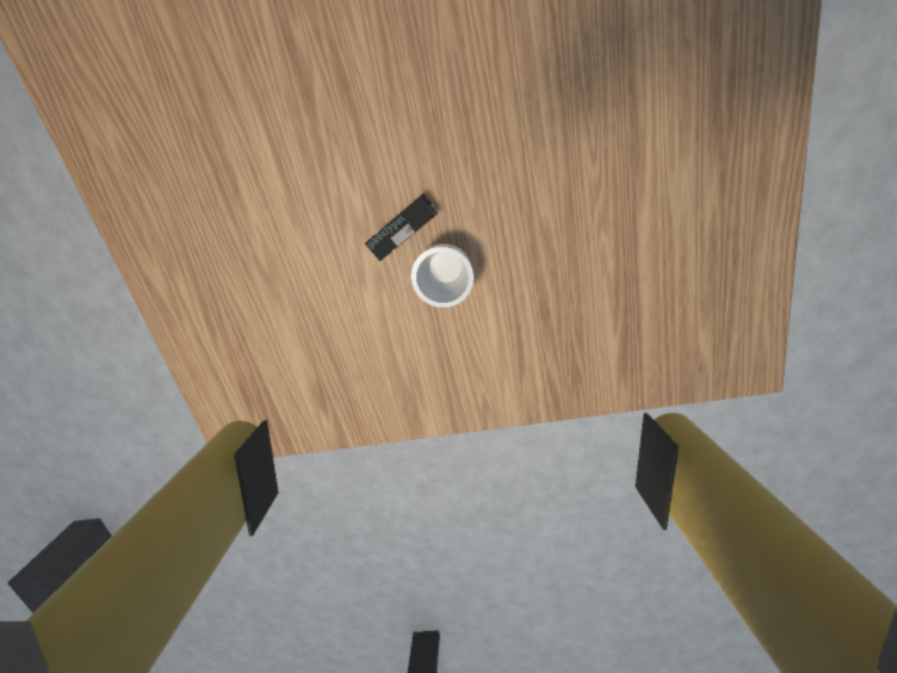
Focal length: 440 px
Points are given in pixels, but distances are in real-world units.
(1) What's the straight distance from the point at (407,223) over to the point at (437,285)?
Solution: Roughly 6.9 cm
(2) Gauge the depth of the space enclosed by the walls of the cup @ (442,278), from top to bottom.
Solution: Roughly 3.9 cm
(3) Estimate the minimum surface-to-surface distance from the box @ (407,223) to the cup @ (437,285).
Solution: Roughly 1.9 cm
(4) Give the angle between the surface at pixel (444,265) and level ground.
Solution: Roughly 0°
